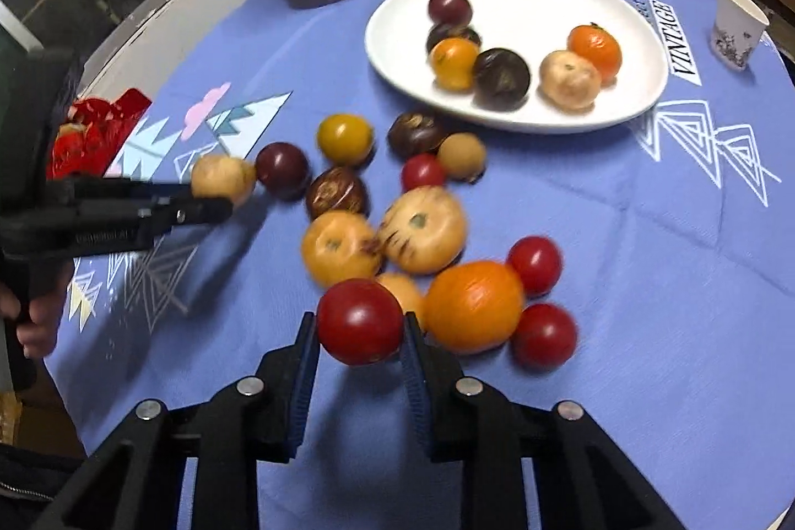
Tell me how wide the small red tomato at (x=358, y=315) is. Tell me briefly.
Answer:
In reality, the small red tomato at (x=358, y=315) is 2.9 cm wide.
